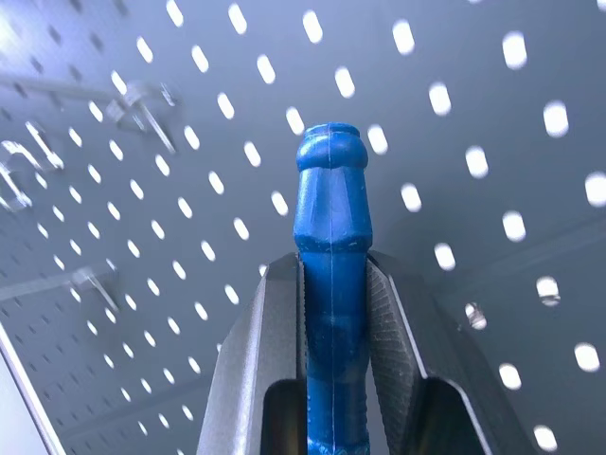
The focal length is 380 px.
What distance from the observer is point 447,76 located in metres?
0.128

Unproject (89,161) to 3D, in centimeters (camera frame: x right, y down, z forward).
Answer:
(-10.8, -3.4, 18.9)

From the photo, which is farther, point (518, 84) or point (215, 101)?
point (215, 101)

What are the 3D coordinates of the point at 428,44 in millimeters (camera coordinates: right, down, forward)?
(43, -63, 126)

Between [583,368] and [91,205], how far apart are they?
230 millimetres

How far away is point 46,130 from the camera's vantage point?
0.195 meters

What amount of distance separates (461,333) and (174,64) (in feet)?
0.508

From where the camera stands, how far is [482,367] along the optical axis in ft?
0.202

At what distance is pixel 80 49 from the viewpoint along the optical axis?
0.578ft

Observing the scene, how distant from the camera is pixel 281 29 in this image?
5.53 inches

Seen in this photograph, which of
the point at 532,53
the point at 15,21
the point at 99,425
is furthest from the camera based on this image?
the point at 99,425

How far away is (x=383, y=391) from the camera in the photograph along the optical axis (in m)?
0.074

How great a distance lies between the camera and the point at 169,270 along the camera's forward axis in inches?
7.18

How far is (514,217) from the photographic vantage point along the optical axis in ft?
0.428

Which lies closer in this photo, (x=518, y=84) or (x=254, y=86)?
(x=518, y=84)

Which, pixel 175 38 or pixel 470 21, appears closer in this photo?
pixel 470 21

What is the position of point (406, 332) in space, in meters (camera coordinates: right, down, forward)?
(0.018, 0.018, 0.065)

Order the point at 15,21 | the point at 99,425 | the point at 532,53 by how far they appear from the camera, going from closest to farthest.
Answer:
the point at 532,53 → the point at 15,21 → the point at 99,425

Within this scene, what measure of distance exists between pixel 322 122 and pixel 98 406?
0.722 feet

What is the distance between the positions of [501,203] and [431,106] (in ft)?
0.140

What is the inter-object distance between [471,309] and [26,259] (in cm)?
24.9

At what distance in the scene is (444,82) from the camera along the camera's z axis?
0.423 feet
